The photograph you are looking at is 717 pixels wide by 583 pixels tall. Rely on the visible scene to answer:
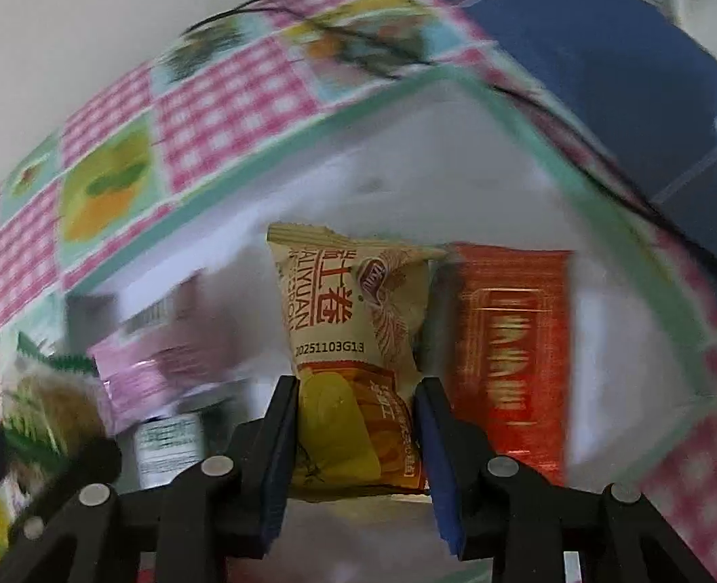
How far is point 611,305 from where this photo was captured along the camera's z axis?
0.567 ft

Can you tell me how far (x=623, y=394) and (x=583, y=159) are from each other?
0.13 metres

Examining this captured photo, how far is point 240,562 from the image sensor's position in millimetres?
174

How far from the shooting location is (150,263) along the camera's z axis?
9.49 inches

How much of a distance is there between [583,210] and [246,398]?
0.19 meters

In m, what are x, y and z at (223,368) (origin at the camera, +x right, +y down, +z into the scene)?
(-0.065, 0.037, 0.193)

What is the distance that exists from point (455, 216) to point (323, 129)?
90mm

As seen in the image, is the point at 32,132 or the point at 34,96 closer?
the point at 34,96

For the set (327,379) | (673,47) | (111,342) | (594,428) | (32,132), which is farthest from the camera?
(32,132)

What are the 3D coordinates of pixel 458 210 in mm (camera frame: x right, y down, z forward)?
(52, -42, 211)

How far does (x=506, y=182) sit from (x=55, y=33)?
17.23 inches

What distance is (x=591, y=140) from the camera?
0.21 m

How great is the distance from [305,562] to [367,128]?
236mm

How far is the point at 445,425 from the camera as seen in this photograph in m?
0.10

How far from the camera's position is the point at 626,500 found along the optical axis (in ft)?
0.20

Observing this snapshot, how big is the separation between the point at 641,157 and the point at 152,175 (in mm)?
333

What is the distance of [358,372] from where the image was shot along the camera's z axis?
0.11 metres

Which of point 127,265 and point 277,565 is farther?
point 127,265

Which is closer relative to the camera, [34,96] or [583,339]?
[583,339]

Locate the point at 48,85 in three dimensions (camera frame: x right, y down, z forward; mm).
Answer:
(-331, -216, 312)

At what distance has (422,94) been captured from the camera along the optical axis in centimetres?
22.7

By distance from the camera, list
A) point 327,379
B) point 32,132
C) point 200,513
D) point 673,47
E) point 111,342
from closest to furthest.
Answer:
point 200,513
point 327,379
point 111,342
point 673,47
point 32,132

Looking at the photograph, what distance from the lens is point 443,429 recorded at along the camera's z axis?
9.3 centimetres
